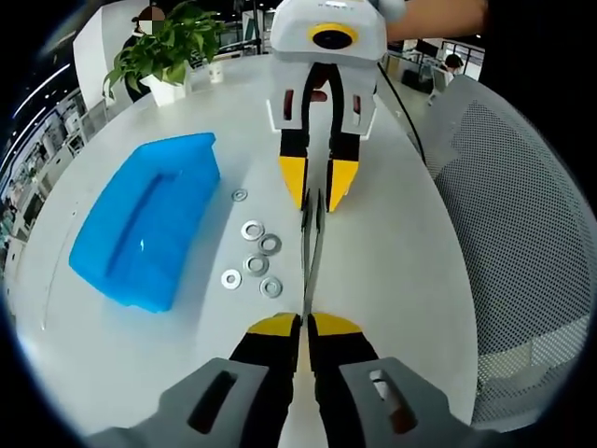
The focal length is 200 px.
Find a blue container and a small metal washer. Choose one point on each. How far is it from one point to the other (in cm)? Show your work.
Blue container: pixel (133, 242), depth ~ 14.7 cm
Small metal washer: pixel (268, 237), depth ~ 15.8 cm
Offset across the image ~ 14.6 cm
Depth offset = 15.8 - 14.7 = 1.1 cm
Distance = sqrt(offset across the image**2 + depth offset**2) = sqrt(14.6**2 + 1.1**2) = 14.6 cm
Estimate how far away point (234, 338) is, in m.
0.111
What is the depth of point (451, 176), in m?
0.211
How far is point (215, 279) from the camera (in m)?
0.135
